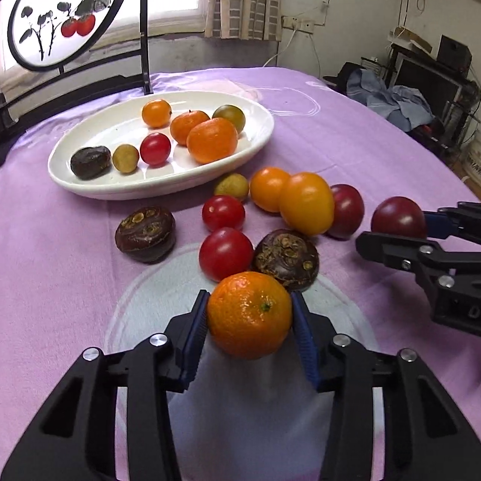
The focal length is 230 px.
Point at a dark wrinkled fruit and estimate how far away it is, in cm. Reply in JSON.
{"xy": [90, 162], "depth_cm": 16.9}
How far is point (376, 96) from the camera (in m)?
0.808
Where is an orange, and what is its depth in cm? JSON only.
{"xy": [249, 308], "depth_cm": 9.6}
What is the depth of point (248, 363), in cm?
11.1
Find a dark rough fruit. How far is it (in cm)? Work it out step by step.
Pixel: (287, 255)
Edges: (260, 241), (317, 275)
Apparent span = √((317 - 260)² + (275 - 241)²) = 66 px
Physical span ≈ 3.9 cm
Distance = focal length · physical span / apparent span = 230 · 3.9 / 66 = 13.6 cm
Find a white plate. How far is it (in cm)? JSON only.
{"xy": [116, 125], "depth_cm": 25.8}
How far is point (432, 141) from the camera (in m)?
0.674
